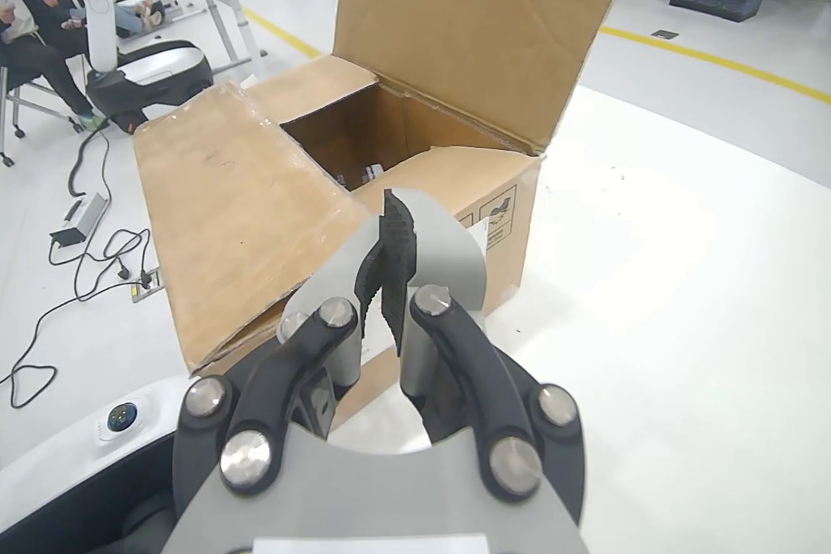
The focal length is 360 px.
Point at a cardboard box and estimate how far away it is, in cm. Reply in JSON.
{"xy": [447, 80], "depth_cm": 28.3}
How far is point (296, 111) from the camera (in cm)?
32.8
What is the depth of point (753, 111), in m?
1.47
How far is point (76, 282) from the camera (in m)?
1.35
